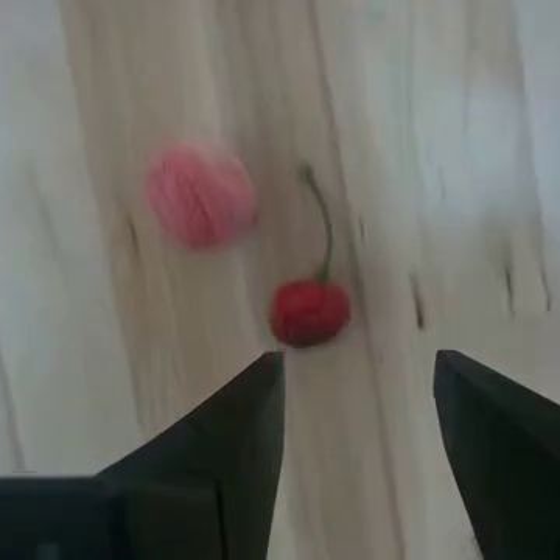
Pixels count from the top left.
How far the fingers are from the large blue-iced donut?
large blue-iced donut not visible
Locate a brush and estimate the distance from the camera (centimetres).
no brush visible
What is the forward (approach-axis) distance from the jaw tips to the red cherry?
~3.3 centimetres
